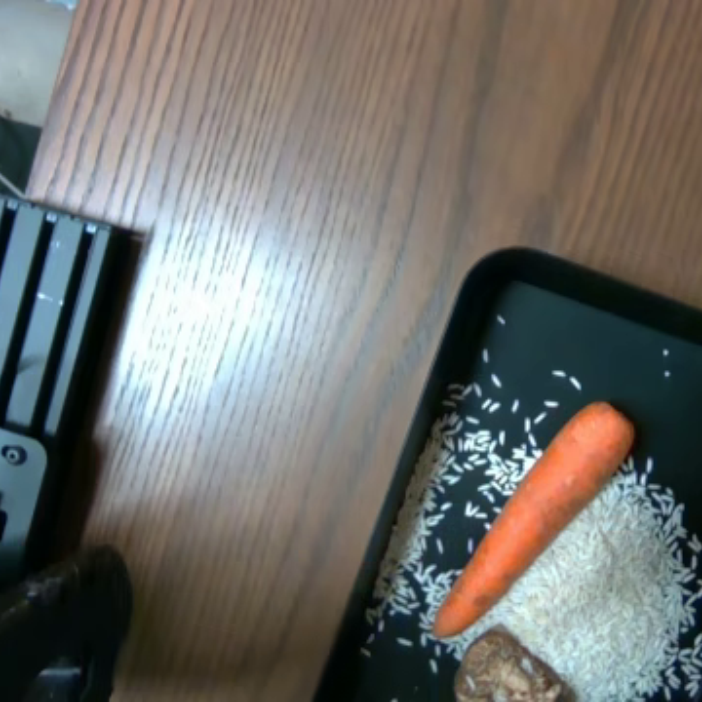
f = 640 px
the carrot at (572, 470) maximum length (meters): 0.136
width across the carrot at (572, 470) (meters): 0.026
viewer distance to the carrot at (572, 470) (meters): 0.277
